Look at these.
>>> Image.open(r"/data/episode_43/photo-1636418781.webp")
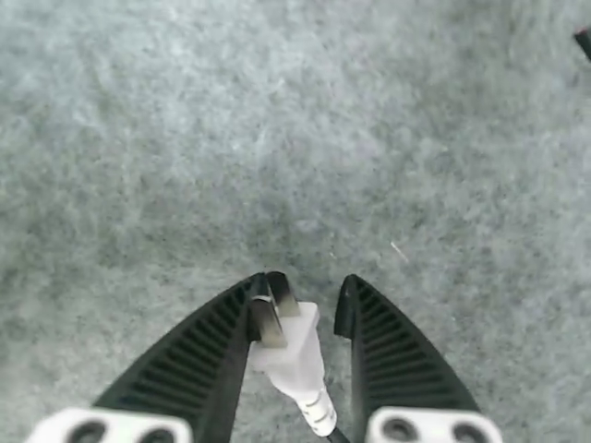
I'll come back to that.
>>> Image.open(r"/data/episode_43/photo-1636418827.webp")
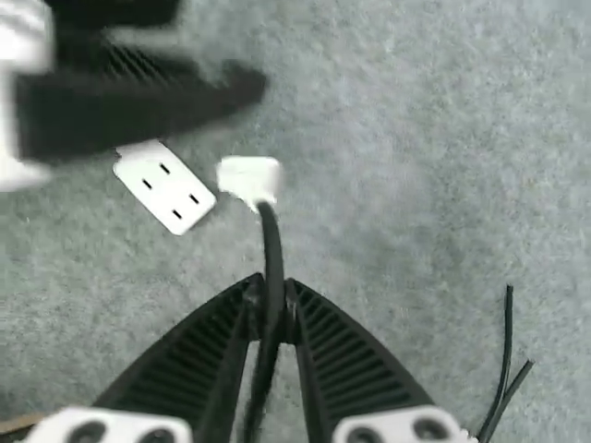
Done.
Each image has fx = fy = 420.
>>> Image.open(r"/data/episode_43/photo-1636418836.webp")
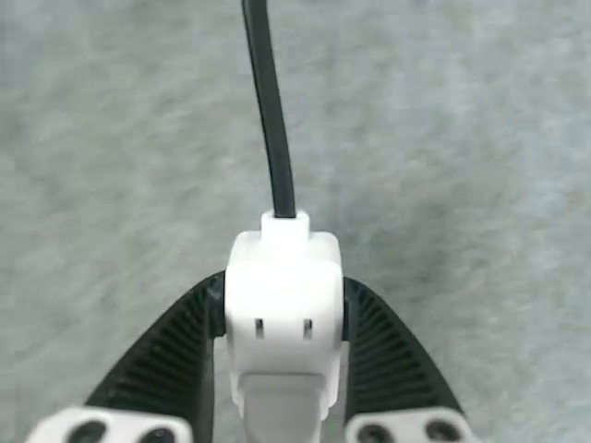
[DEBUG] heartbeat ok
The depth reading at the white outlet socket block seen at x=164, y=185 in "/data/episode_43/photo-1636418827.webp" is 24 cm.
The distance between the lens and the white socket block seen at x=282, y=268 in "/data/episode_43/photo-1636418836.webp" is 11 cm.
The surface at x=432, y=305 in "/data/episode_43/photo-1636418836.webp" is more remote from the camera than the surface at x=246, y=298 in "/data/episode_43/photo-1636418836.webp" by 14 cm.
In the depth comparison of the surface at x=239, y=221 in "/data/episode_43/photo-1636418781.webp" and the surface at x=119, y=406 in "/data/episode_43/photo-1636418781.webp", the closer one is the surface at x=119, y=406 in "/data/episode_43/photo-1636418781.webp".
